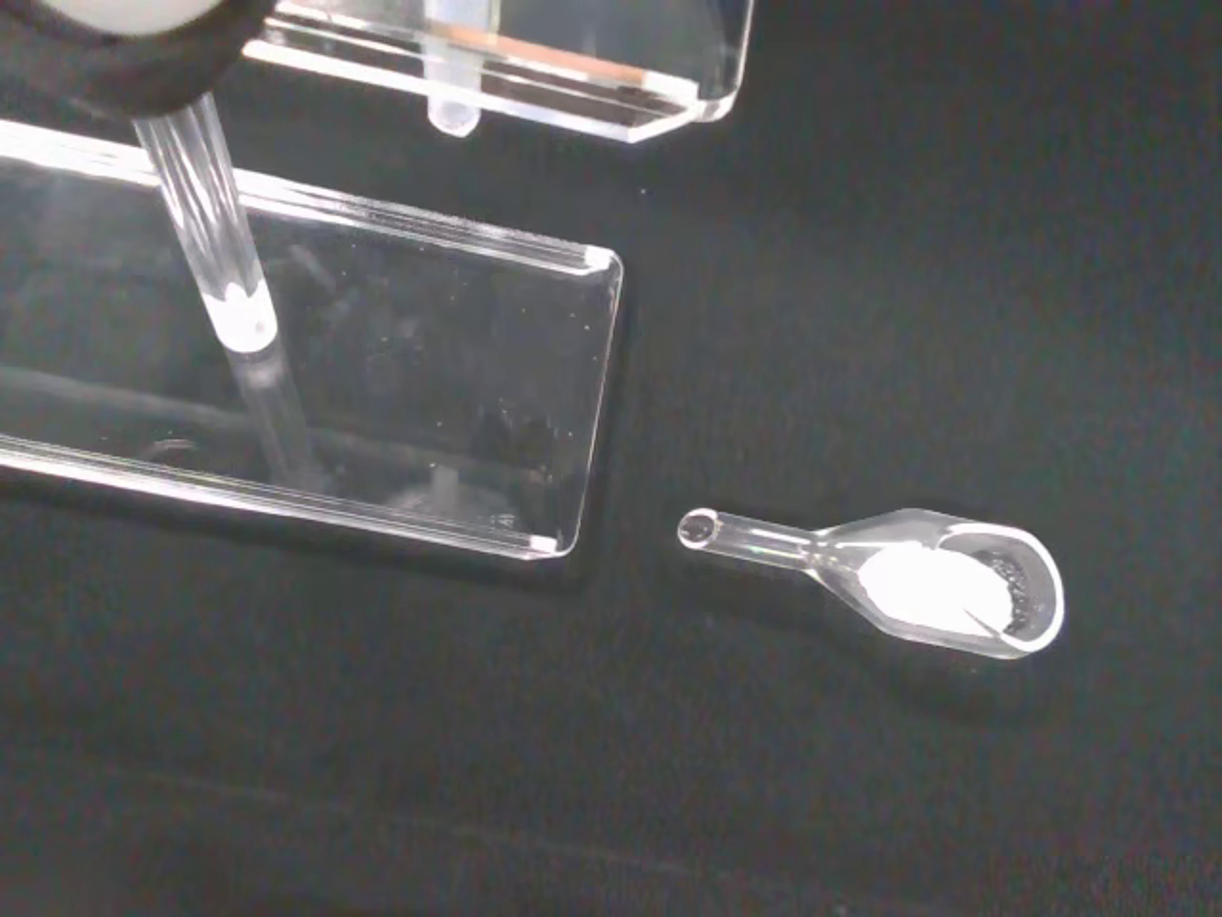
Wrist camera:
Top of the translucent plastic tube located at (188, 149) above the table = 9.7 cm
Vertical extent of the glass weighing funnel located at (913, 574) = 1.9 cm
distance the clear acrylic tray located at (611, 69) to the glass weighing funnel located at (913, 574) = 20.6 cm
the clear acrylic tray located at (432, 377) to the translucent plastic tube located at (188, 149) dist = 10.2 cm
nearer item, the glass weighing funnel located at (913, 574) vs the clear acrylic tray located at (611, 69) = The clear acrylic tray
